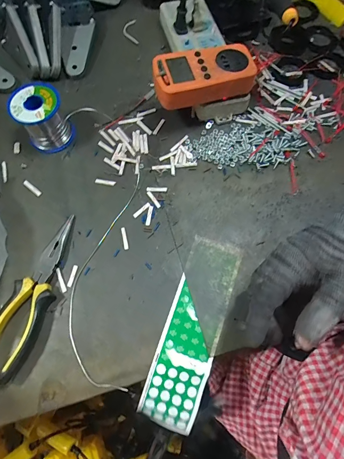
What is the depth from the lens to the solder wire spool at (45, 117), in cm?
41.0
